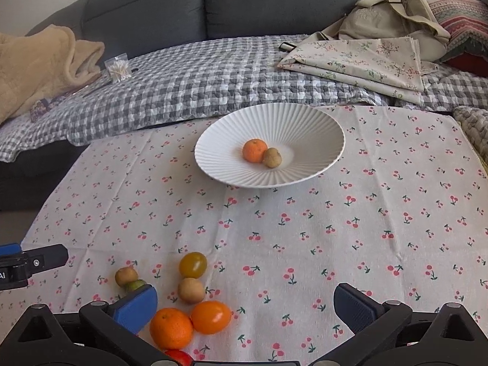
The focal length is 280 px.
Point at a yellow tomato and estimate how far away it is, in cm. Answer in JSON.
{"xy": [192, 264], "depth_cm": 28.6}
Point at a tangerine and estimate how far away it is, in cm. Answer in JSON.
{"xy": [254, 149], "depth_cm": 38.4}
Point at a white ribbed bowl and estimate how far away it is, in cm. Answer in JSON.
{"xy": [304, 126], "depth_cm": 41.3}
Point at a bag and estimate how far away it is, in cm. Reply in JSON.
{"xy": [375, 23], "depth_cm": 56.2}
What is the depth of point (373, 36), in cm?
56.0
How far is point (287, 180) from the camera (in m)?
0.337
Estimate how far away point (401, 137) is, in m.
0.396
